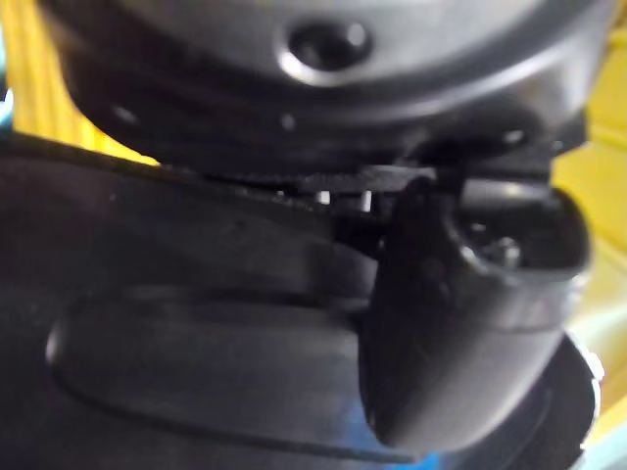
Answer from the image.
Question: Are the camera and the surface at (349, 446) separated by more than 30 centimetres? Reply YES or NO.
Answer: NO

Question: Are the camera and the surface at (13, 266) separated by more than 20 centimetres? Reply YES or NO.
Answer: NO

Question: Are the camera and the surface at (524, 275) separated by more than 2 centimetres? Reply YES or NO.
Answer: YES

Question: Are the camera and the surface at (76, 165) separated by more than 4 centimetres? Reply YES or NO.
Answer: YES

